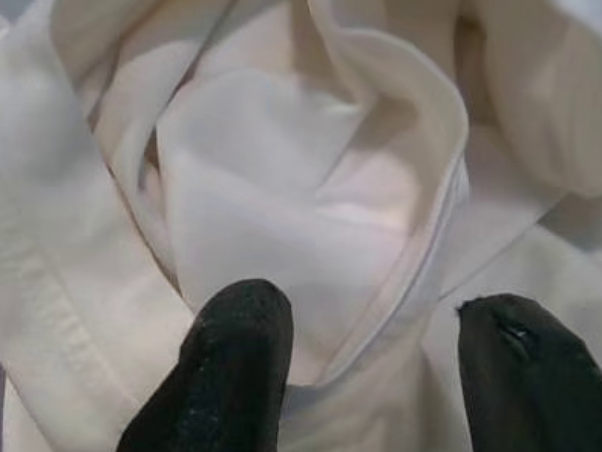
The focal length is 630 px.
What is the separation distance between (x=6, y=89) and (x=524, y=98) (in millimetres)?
97

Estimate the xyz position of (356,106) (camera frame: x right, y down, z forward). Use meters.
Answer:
(0.012, -0.025, 0.130)

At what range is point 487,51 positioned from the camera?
12.4 centimetres

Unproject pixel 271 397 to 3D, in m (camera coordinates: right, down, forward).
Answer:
(-0.004, 0.021, 0.074)

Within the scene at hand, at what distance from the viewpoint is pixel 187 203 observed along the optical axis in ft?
0.41

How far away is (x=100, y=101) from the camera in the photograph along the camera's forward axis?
12.9cm

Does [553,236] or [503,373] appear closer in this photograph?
[503,373]

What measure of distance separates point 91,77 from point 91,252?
0.117 feet

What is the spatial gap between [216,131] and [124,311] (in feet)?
0.14

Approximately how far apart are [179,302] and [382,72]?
5.9 centimetres

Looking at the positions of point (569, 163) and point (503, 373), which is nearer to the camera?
point (503, 373)

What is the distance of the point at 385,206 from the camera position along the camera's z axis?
0.423 feet

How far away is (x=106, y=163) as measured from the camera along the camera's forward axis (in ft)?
0.42

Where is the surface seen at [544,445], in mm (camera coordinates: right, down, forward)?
(27, 24, 65)

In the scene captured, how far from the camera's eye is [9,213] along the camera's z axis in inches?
4.61

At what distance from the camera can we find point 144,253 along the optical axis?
123 millimetres

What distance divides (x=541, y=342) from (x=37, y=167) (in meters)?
0.09

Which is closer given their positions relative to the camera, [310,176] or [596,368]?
[596,368]

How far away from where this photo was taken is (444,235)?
0.13m

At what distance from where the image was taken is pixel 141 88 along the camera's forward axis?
129 mm

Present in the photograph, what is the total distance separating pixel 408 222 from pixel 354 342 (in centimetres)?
2.8
